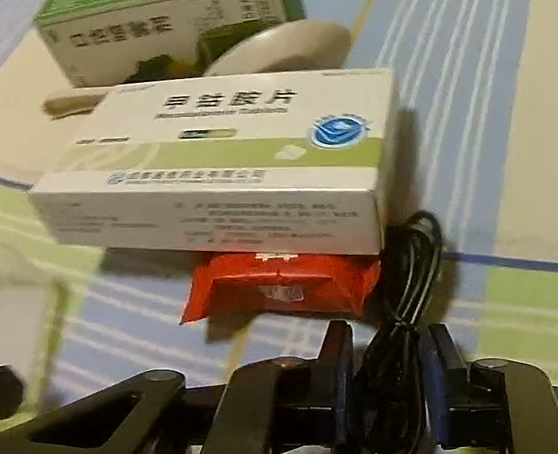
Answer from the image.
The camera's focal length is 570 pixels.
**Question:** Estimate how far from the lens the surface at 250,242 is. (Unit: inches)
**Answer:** Approx. 7.0 inches.

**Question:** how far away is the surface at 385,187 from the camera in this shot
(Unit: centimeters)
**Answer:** Approx. 17.0 centimeters.

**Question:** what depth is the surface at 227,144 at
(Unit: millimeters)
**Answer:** Approx. 182 millimeters.

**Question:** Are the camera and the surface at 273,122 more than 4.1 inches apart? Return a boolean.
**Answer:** True

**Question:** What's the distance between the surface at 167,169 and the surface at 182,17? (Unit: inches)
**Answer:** Approx. 2.9 inches.

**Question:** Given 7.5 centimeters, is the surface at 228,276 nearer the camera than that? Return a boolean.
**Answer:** False

